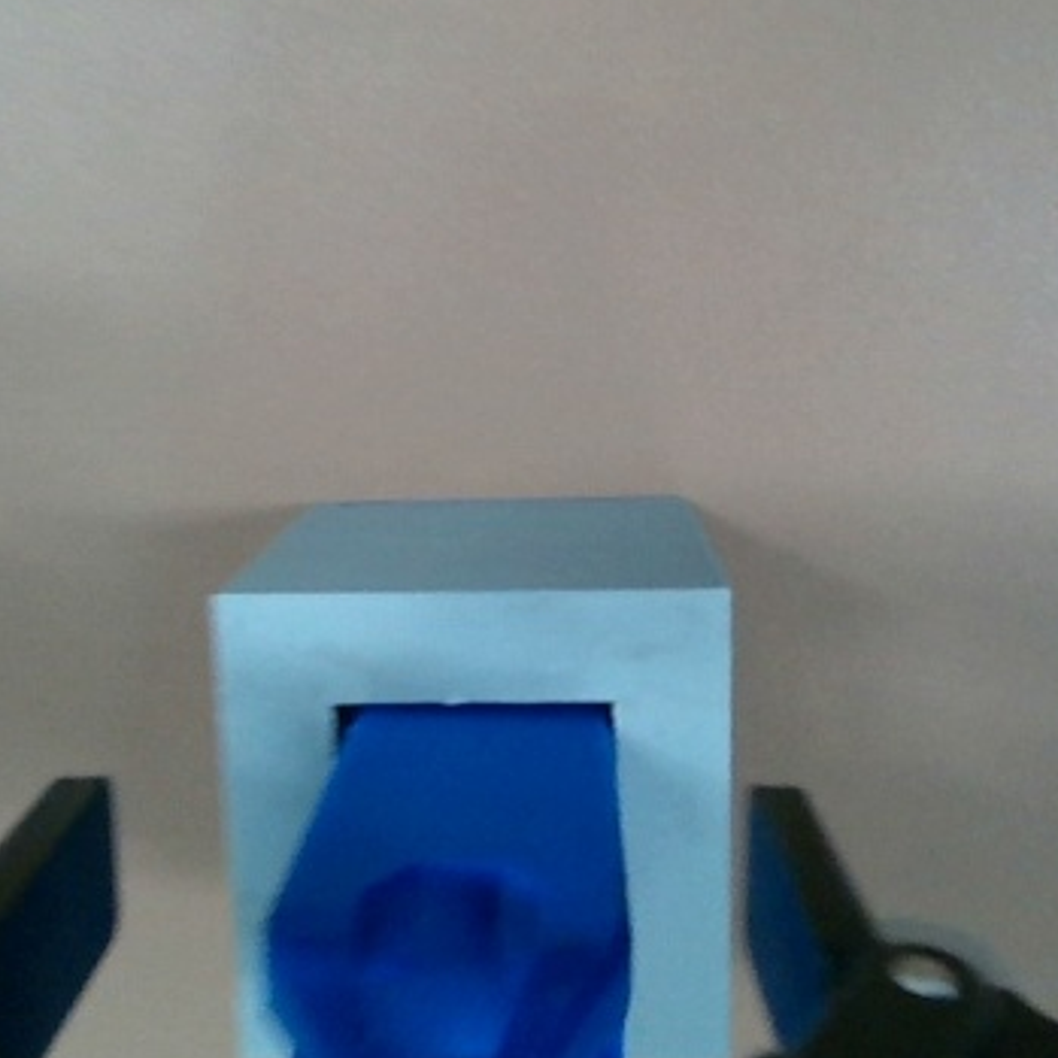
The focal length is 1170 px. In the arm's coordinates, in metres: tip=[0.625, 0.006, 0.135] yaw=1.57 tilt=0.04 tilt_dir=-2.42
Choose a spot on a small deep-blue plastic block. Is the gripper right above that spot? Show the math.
Small deep-blue plastic block: at (453, 920)
Going straight down, the gripper lands at: (477, 661)
Offset right in the picture ≈ 0.001 m
Offset up in the picture ≈ -0.012 m
Picture right, in the arm's axes = (cos(yaw), sin(yaw)) = (cos(1.57), sin(1.57)) = (0.001, 1.000)
Picture up, in the arm's axes = (-sin(yaw), cos(yaw)) = (-1.000, 0.001)
Move = offset right * picture right + offset up * picture up = 0.001 * (0.001, 1.000) + (-0.012) * (-1.000, 0.001) = (0.012, 0.001) m
New position = tip + move = (0.625, 0.006) + (0.012, 0.001) = (0.637, 0.007) m
Length of the move = sqrt(0.012^2 + 0.001^2) = 0.012 m
Lined up (within 0.02 m)? 0.012 < 0.02, so yes
